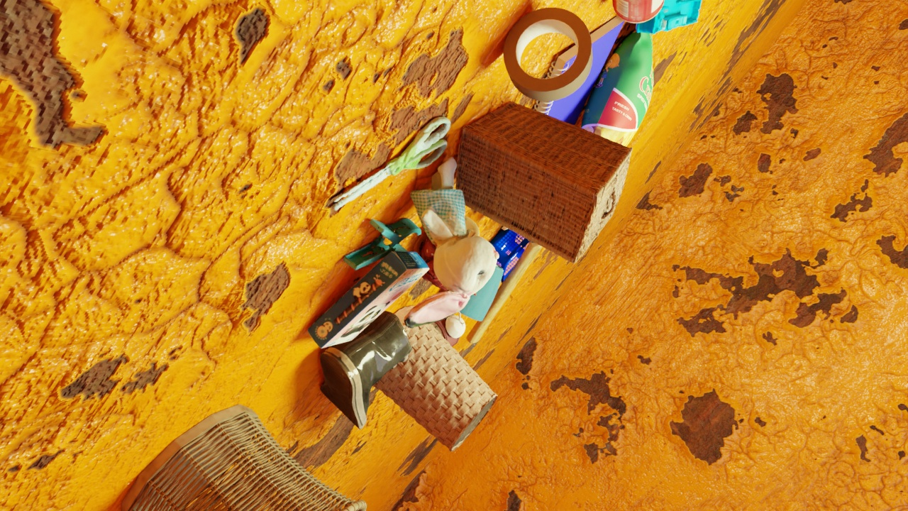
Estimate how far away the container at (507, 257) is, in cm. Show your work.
Endpoints: (527, 239), (501, 280)
Physical size ≈ 9.4 cm
Size in pixels = √((527 − 501)² + (280 − 239)²) = 49 px
Focal length ≈ 650 px
Distance = focal length × physical size / size in pixels = 650 × 9.4 / 49 = 124.7 cm
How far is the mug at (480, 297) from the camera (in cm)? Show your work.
Endpoints: (502, 269), (467, 317)
Physical size ≈ 11.1 cm
Size in pixels = √((502 − 467)² + (317 − 269)²) = 59 px
Distance = focal length × physical size / size in pixels = 650 × 11.1 / 59 = 122.3 cm
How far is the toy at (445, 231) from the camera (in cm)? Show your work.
Endpoints: (451, 158), (441, 320)
Physical size ≈ 19.8 cm
Size in pixels = √((451 − 441)² + (320 − 158)²) = 162 px
Distance = focal length × physical size / size in pixels = 650 × 19.8 / 162 = 79.4 cm
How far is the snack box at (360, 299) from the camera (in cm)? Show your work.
Endpoints: (318, 346), (417, 252)
Physical size ≈ 17.4 cm
Size in pixels = √((417 − 318)² + (346 − 252)²) = 137 px
Distance = focal length × physical size / size in pixels = 650 × 17.4 / 137 = 82.6 cm
